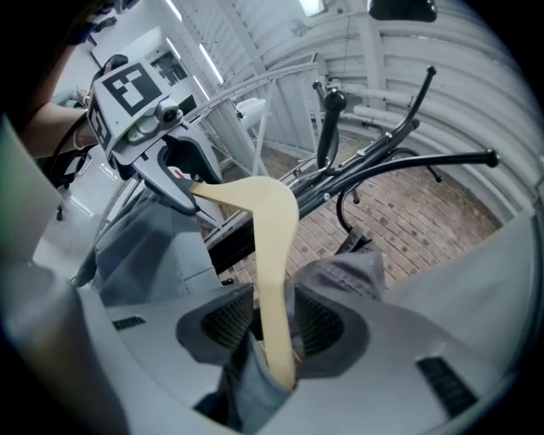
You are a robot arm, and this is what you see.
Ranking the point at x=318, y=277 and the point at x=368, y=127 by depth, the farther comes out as the point at x=368, y=127.
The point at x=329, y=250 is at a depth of 59.2 cm.
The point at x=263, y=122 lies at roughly 54.5 cm from the camera.
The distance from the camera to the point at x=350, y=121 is 109.5 cm.
